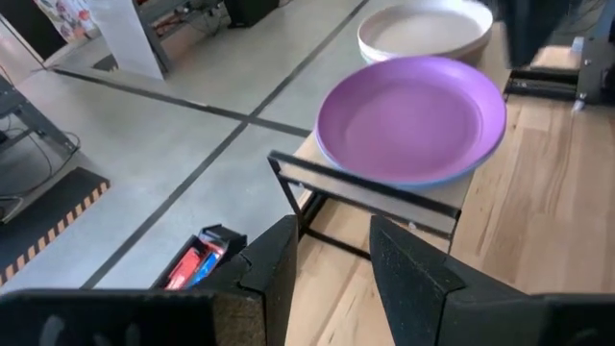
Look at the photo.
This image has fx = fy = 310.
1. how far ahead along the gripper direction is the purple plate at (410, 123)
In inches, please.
10 in
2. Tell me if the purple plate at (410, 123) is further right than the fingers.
yes
